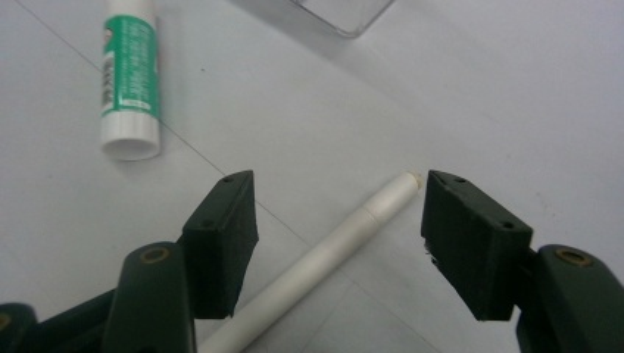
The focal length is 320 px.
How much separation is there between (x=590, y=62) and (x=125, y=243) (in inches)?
10.32

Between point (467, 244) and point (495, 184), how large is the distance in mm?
93

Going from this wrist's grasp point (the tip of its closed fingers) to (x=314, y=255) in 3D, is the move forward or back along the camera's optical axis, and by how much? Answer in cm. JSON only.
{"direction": "forward", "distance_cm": 2.4}

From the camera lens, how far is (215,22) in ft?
0.627

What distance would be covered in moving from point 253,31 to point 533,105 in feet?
0.526

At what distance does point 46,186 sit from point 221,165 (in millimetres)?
90

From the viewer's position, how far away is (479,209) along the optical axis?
0.249ft

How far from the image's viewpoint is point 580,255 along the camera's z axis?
0.216 feet

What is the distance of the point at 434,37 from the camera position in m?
0.184

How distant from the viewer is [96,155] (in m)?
0.166

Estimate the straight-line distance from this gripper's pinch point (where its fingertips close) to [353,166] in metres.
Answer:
0.051

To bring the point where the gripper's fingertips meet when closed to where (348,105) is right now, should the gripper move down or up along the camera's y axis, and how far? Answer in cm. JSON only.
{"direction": "up", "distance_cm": 4.4}

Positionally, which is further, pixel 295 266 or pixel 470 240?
pixel 295 266

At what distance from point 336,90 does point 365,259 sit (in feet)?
0.296

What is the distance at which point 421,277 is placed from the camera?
0.143m

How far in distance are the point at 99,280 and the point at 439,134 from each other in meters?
0.179

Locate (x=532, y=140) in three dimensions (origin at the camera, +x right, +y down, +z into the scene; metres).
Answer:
(0.113, -0.018, 0.162)

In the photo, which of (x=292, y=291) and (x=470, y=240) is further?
(x=292, y=291)

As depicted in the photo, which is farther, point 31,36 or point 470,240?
point 31,36

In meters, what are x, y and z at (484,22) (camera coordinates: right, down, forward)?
(0.102, -0.090, 0.186)

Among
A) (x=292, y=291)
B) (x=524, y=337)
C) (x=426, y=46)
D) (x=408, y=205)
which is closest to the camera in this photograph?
(x=524, y=337)

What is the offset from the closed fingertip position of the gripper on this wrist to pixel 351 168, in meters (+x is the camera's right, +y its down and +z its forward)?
(0.011, -0.010, 0.048)

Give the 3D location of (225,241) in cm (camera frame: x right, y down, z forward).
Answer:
(-1.9, 1.5, 7.2)

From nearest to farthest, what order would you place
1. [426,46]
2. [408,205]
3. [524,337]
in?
[524,337] < [408,205] < [426,46]

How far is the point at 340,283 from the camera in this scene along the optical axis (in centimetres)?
14.3

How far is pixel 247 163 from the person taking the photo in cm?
16.2

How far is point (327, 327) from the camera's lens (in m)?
0.137
